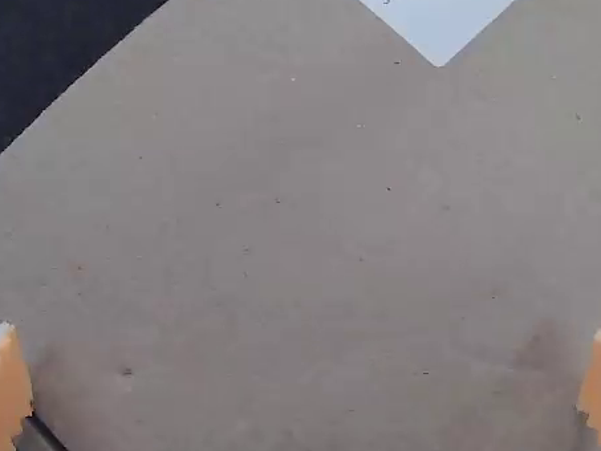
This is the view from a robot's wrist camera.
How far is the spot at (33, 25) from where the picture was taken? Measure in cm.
22.3
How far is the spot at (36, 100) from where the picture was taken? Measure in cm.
21.7
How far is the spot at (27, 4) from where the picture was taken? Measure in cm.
22.4
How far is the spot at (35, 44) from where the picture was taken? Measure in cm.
22.1
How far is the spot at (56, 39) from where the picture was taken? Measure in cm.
22.2
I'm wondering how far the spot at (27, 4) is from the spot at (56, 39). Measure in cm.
2.0
